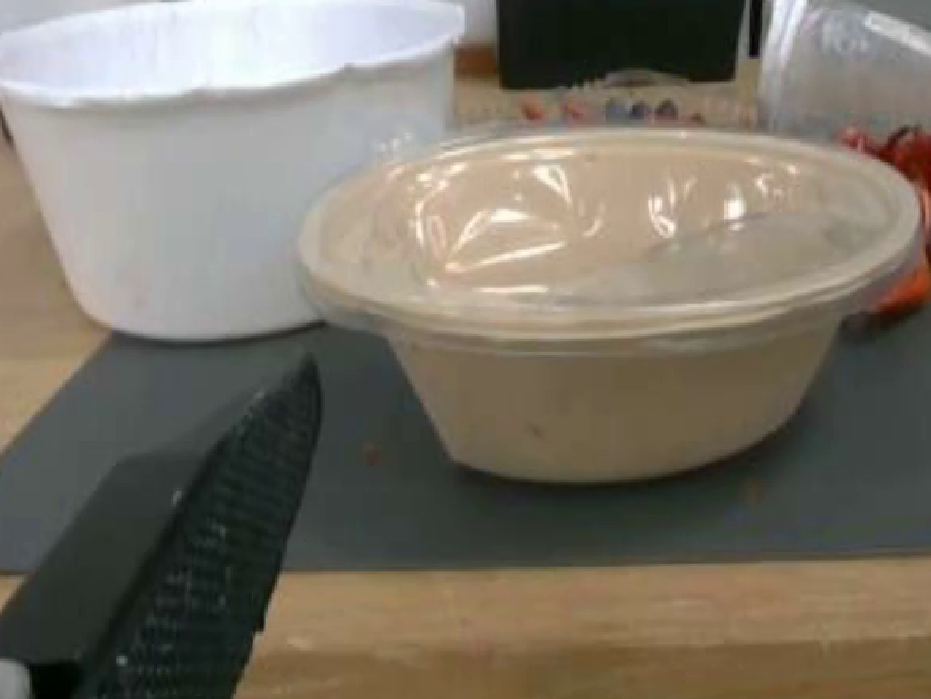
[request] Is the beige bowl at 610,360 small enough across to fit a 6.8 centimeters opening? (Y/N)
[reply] N
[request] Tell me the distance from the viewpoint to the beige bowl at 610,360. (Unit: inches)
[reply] approx. 8.3 inches
